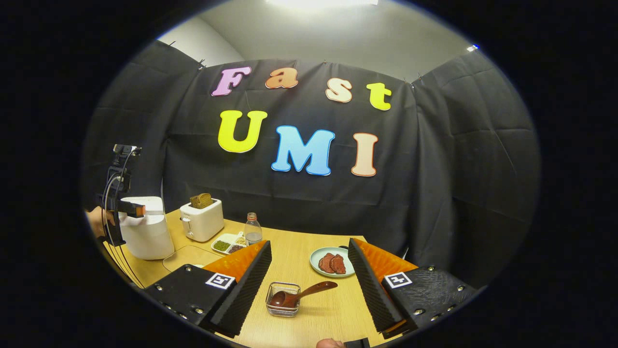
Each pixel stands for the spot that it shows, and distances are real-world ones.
[request] Based on this photo, what's the distance between the point at (302, 142) and the point at (312, 192)?
[reply] A string stretched from the point at (302, 142) to the point at (312, 192) would measure 327 mm.
[request] How far into the scene is the point at (312, 192), counting from the camera?
[reply] In this image, the depth of the point at (312, 192) is roughly 876 mm.
[request] Give me the range from the camera to the point at (274, 221).
[reply] The range from the camera to the point at (274, 221) is 884 mm.
[request] distance the point at (245, 278) and the point at (358, 175)
[reply] In the real scene, the point at (245, 278) and the point at (358, 175) are separated by 859 mm, point to point.
[request] Tell me whether the point at (245, 278) is closer to the camera than the point at (358, 175). (yes/no)
[reply] Yes
[request] Is it more than 600 mm from the camera to the point at (194, 101)? (yes/no)
[reply] Yes
[request] What is the depth value of the point at (206, 141)?
[reply] The estimated depth of the point at (206, 141) from the camera is 846 mm.
